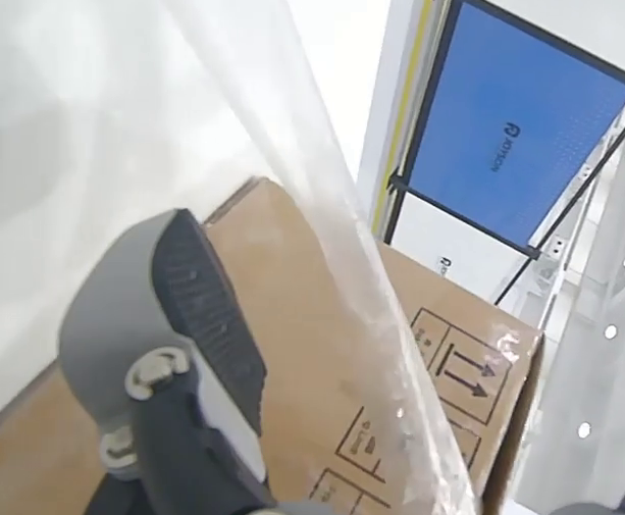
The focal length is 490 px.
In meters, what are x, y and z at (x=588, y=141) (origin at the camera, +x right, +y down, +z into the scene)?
(1.452, -0.621, 2.324)

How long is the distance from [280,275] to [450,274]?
3937 millimetres

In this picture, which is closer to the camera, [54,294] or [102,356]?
[102,356]

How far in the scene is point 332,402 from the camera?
20.9 centimetres

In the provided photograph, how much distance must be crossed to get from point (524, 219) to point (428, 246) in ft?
3.270

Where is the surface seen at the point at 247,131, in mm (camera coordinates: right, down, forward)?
(-29, -58, 231)

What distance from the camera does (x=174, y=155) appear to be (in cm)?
20.3

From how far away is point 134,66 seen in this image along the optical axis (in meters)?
0.163

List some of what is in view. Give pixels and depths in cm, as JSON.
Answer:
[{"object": "box", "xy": [85, 450], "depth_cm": 20.0}]

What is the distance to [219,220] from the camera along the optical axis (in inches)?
9.81

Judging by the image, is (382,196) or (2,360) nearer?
(2,360)

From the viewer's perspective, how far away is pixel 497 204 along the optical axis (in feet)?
10.163

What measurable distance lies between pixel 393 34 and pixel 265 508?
7.565 ft

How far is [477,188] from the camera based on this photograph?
310.6cm

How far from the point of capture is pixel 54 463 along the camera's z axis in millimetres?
197

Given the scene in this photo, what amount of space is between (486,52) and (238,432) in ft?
8.728

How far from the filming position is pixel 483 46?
233.4cm

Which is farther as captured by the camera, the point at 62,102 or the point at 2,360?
the point at 2,360
